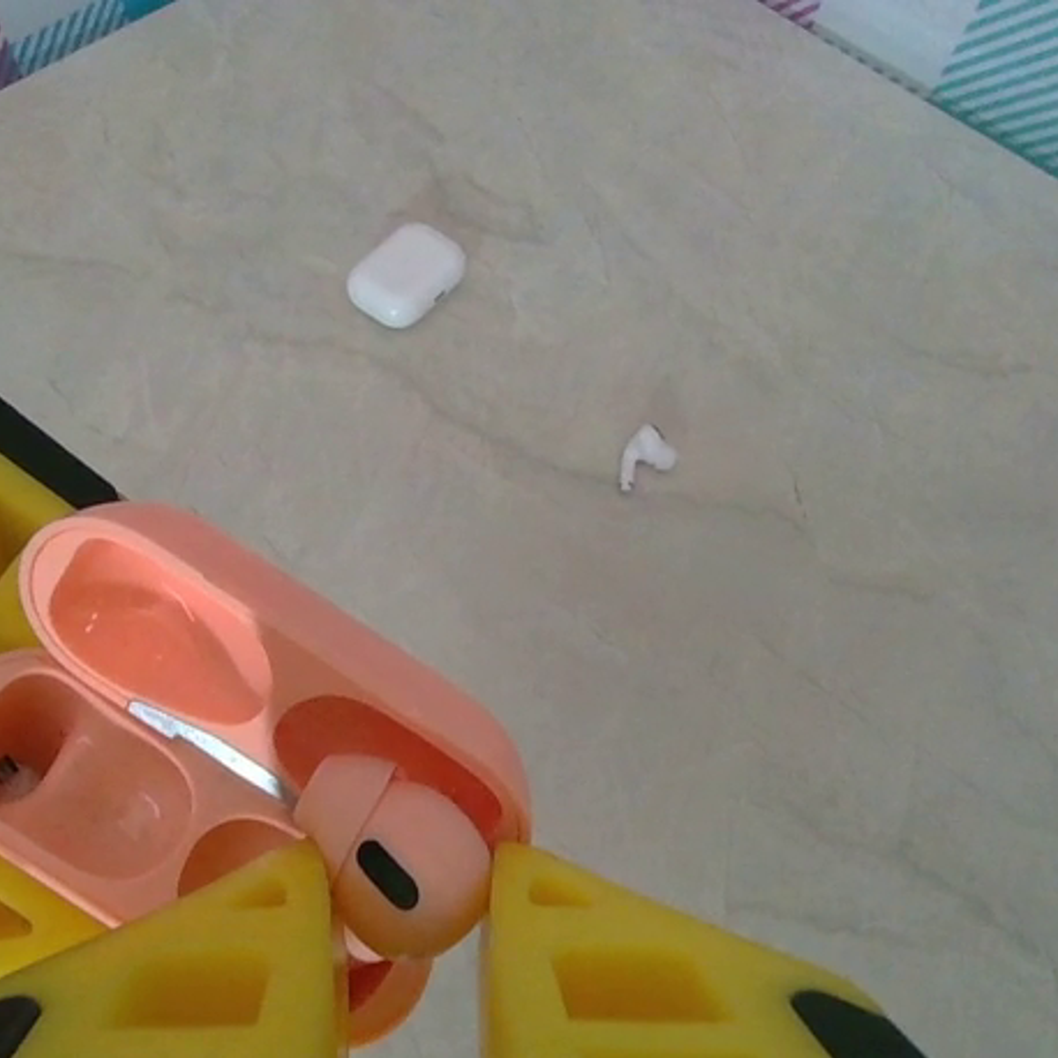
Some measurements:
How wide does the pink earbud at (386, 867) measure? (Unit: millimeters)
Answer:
~14 millimeters.
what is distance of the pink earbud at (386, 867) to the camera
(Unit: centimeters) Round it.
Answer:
~8 centimeters.
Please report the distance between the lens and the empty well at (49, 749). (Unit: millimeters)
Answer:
~102 millimeters.
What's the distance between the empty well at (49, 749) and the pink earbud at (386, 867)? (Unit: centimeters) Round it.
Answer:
~4 centimeters.
